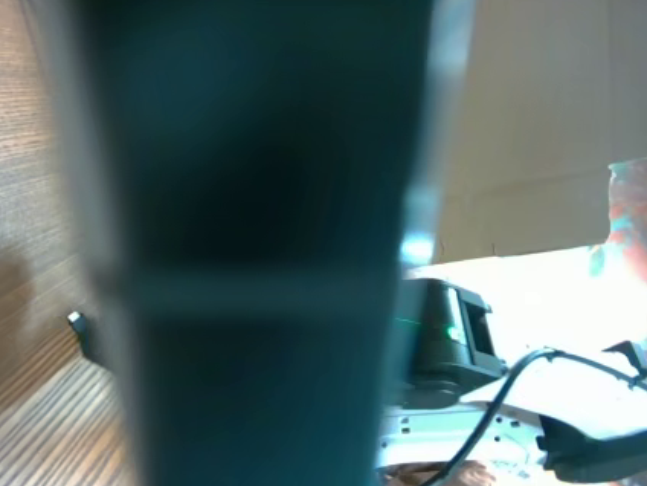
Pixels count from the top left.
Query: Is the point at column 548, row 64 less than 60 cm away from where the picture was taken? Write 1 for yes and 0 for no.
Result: 0
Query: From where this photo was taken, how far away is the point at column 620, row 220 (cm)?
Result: ~255.7 cm
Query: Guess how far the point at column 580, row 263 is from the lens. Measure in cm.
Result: ~264.1 cm
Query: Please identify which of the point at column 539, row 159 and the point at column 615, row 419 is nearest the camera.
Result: The point at column 615, row 419
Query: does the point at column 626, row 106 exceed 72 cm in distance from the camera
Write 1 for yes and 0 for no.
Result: 1
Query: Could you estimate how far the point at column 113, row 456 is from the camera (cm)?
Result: ~38.6 cm
